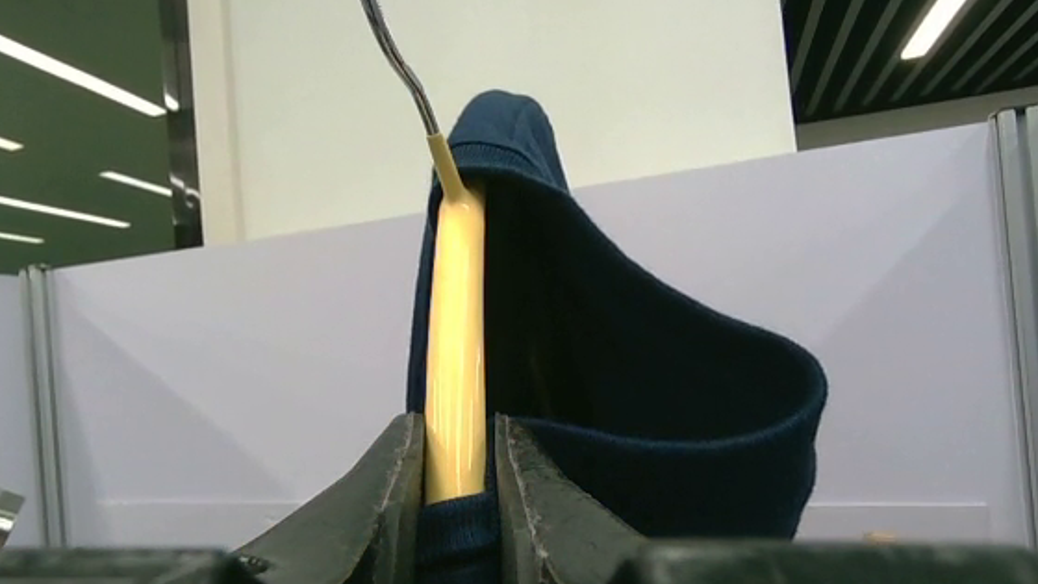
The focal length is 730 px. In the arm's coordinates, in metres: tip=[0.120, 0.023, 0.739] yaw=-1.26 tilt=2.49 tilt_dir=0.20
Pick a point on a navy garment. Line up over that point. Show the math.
Navy garment: pixel (677, 410)
Where the gripper would land: (457, 432)
Error right in the picture ≈ 0.055 m
Error up in the picture ≈ 0.038 m
Picture right, in the arm's axes = (cos(yaw), sin(yaw)) = (cos(-1.26), sin(-1.26)) = (0.306, -0.952)
Picture up, in the arm's axes = (-sin(yaw), cos(yaw)) = (0.952, 0.306)
Move = error right × picture right + error up × picture up = 0.055 × (0.306, -0.952) + 0.038 × (0.952, 0.306) = (0.053, -0.041) m
New position = tip + move = (0.120, 0.023) + (0.053, -0.041) = (0.173, -0.018) m
Length of the move = √(0.053² + (-0.041)²) = 0.067 m
Already lined up (within 0.02 m)? 0.067 ≥ 0.02, so no
